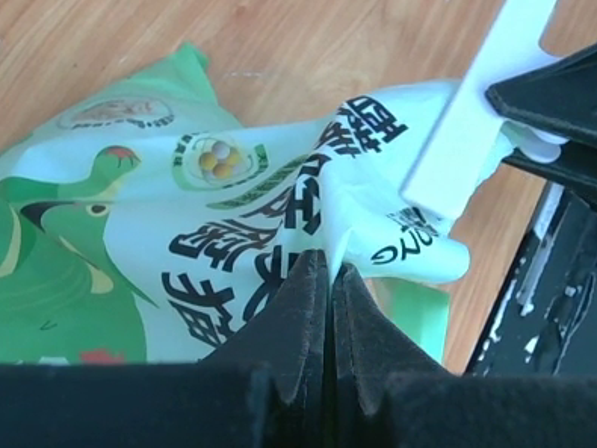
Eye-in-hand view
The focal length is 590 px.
distance from camera to the surface at 9,350, in centimetres? No need to be exact.

about 23 cm

What is the depth separation between the surface at 368,359 and the surface at 555,202, the farther of the two, in centimetres? No need to be exact.

about 37 cm

Need to know if the surface at 203,177 is further from the camera than the surface at 386,146. True or false?

true

More than 10 cm between the camera and the surface at 71,244? True or false?

true

